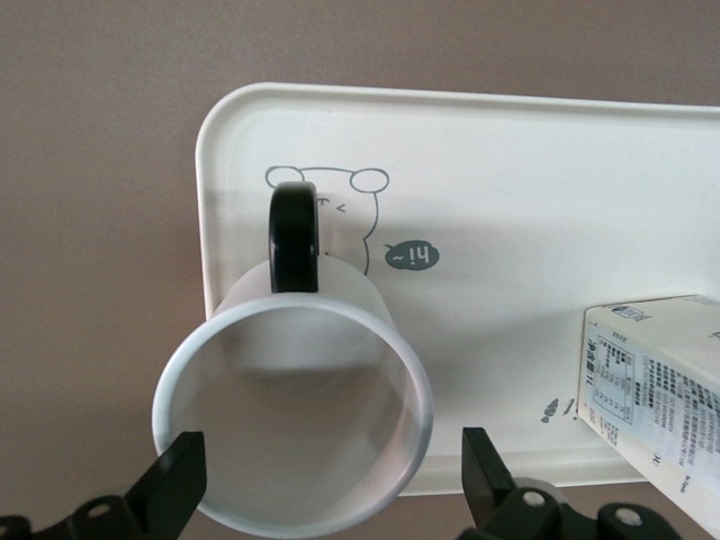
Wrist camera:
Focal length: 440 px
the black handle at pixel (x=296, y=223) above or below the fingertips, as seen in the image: Above
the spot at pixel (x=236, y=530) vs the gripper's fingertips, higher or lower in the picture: Lower
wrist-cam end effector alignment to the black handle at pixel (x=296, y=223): Left 0 inches / up 3 inches
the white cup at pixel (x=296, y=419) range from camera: 9 inches
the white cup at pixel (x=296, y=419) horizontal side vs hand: Left
